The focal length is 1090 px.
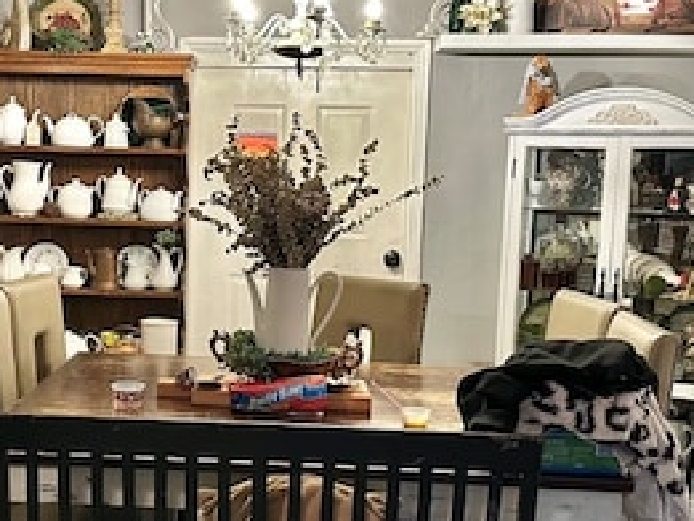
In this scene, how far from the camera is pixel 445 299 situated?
4.40 m

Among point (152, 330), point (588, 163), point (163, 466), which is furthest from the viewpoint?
point (588, 163)

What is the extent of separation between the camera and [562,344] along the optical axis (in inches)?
96.9

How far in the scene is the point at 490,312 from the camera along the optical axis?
440 cm

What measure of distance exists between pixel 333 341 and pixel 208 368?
0.85 m

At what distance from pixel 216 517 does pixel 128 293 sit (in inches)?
92.6

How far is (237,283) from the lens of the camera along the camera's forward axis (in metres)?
4.39

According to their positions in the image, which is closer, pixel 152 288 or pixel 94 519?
pixel 94 519

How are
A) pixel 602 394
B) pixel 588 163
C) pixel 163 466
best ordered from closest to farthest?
pixel 163 466 < pixel 602 394 < pixel 588 163

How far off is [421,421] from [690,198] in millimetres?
1854

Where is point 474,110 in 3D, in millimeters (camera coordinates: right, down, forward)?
(490, -587, 4344)

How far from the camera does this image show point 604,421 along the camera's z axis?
226 cm

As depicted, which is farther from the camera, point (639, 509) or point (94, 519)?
point (639, 509)

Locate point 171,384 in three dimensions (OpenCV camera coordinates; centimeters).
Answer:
(-43, 30, 263)

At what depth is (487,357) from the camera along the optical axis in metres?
4.46

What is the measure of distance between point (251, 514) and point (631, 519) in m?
0.89

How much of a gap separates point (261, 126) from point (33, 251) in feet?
3.44

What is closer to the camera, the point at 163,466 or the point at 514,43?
the point at 163,466

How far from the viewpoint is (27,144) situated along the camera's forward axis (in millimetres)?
4092

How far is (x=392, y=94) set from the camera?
14.3 ft

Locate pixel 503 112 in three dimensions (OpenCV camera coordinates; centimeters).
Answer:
(60, -58, 435)

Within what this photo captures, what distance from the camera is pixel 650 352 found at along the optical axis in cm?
258

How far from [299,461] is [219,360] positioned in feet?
3.01
